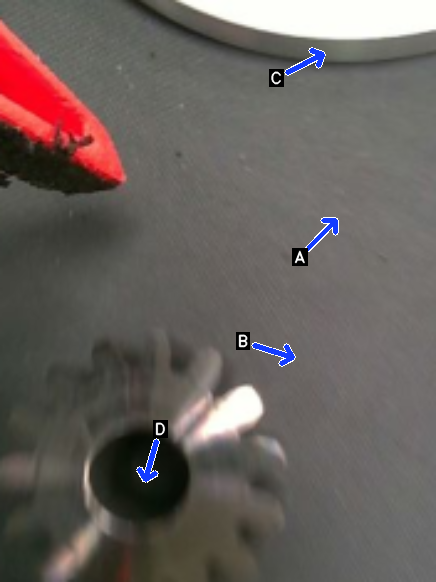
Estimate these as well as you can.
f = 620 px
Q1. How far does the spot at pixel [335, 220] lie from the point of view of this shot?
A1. 114 millimetres

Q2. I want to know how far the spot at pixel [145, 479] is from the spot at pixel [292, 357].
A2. 33 millimetres

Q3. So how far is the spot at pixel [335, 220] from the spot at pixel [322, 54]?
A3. 30 millimetres

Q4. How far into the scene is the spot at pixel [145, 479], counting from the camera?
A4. 97 millimetres

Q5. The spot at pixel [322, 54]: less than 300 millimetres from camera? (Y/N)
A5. Y

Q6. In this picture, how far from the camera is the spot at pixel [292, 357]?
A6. 110 millimetres

